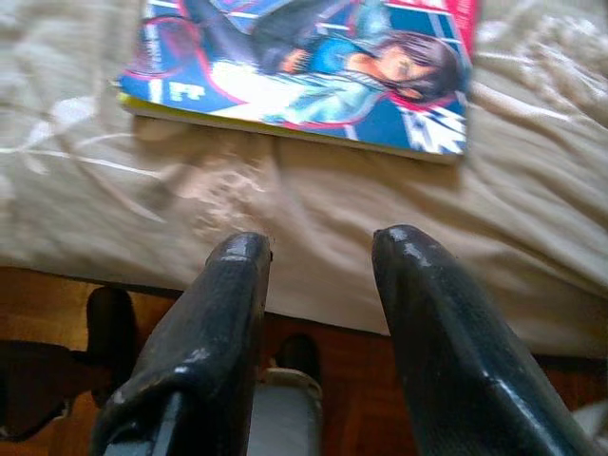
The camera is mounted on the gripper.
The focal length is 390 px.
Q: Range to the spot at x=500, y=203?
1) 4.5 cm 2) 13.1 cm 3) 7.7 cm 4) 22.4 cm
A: 4)
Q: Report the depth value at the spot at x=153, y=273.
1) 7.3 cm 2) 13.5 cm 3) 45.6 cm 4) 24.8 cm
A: 4)
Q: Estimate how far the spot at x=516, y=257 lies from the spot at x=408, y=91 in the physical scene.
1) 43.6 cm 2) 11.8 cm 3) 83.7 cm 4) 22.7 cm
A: 2)
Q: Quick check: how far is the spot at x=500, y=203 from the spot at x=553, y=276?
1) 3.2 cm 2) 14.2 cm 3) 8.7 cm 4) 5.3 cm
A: 4)
